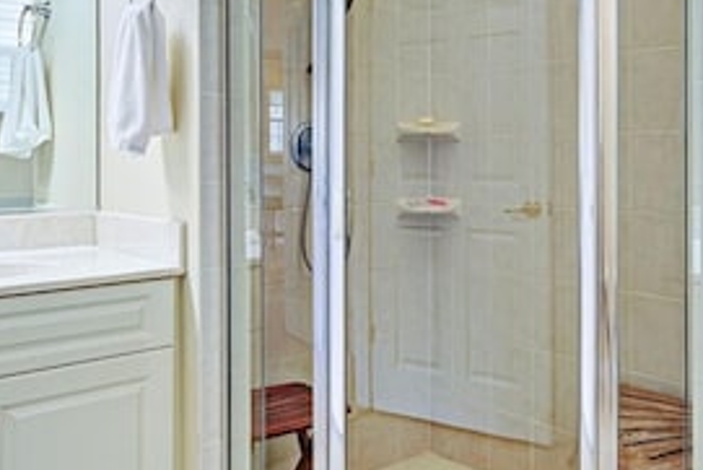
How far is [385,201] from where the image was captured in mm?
2124

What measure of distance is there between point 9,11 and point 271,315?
1.16 metres

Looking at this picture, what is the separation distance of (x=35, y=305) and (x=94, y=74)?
84cm

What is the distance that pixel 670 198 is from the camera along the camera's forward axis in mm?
1701

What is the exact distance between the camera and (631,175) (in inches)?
66.4

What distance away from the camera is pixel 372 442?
2.17 meters

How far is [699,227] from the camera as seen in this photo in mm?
1686

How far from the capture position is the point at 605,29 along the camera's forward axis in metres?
1.64

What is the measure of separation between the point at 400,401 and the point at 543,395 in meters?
0.40

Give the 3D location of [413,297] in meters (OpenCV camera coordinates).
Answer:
(0.18, 0.16, 2.25)

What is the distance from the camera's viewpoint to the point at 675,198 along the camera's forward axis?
1699 mm

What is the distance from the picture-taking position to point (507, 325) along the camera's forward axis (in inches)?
87.2

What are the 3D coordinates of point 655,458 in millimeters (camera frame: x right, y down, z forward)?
(661, 476, 1795)

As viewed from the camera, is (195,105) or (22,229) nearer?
(195,105)

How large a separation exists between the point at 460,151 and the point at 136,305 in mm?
924

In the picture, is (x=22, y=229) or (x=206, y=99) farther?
(x=22, y=229)

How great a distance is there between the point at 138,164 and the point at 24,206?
385 mm

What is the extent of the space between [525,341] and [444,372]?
315 millimetres

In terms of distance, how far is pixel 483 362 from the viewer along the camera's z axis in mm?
2313

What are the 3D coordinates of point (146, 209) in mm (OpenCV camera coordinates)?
(-534, -79, 2240)
